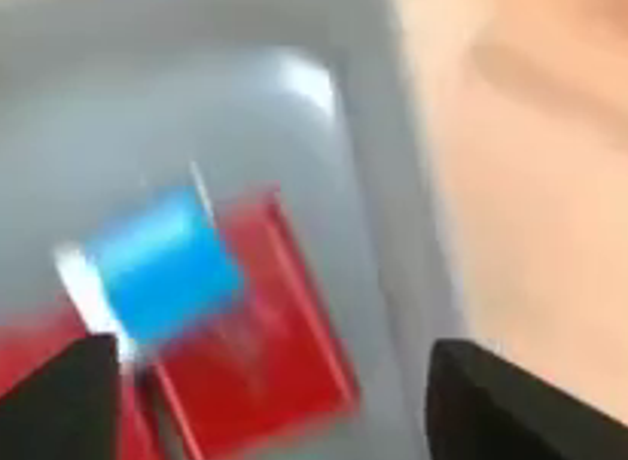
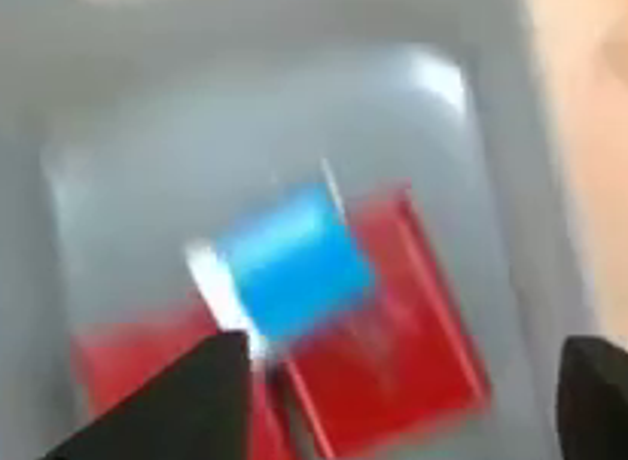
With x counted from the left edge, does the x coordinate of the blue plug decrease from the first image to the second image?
no
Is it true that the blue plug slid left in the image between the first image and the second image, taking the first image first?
no
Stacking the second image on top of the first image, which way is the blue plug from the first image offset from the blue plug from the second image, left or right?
left
